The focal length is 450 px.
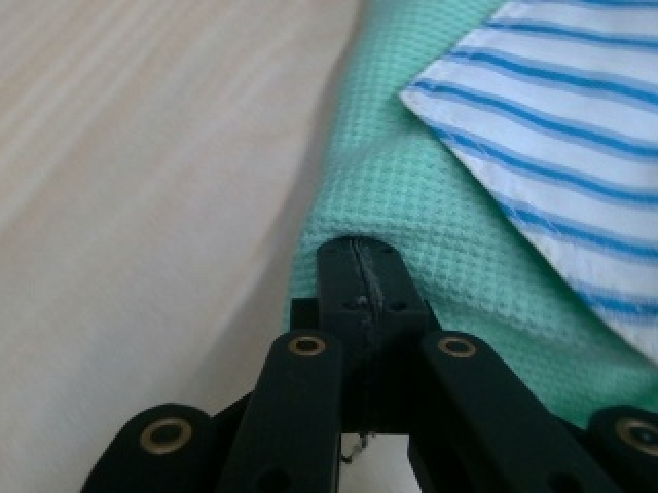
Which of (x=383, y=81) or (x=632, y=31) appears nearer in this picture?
(x=383, y=81)

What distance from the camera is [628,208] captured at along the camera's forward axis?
103 mm

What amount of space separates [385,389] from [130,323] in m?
0.07

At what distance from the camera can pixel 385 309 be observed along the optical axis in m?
0.08

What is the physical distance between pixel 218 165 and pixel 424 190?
0.199 feet

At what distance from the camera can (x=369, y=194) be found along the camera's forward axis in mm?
94

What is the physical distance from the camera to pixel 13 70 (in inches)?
4.98

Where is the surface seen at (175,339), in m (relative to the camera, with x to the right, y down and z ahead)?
(-0.038, 0.023, 0.111)

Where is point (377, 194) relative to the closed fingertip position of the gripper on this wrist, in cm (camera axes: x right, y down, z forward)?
(0.4, -1.8, -2.0)

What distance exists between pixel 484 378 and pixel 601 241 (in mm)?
53

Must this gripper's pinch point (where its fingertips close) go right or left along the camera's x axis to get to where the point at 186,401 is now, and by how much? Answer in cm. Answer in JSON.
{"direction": "left", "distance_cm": 4.1}

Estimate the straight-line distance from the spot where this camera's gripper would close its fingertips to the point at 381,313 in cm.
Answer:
3.8

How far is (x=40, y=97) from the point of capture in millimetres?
125

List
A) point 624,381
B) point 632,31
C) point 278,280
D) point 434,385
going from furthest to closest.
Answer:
point 632,31 → point 278,280 → point 624,381 → point 434,385

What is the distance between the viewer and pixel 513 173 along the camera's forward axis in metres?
0.10

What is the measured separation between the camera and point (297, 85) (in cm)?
13.6

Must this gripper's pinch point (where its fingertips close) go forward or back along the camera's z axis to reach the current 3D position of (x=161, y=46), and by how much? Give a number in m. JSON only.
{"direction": "forward", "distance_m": 0.021}

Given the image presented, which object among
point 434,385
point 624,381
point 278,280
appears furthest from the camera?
point 278,280

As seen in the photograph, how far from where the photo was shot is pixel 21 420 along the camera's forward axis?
101mm

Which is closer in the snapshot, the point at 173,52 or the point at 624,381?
the point at 624,381

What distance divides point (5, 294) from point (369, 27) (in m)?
0.12

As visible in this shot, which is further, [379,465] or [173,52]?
[173,52]

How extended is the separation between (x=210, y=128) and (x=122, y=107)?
0.03 m

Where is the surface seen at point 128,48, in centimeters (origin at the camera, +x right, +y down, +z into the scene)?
(-6.1, -6.0, 13.3)

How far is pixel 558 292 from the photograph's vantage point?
9.4 centimetres

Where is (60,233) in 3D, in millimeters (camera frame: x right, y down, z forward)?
(-71, -4, 114)

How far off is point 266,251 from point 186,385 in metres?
0.04
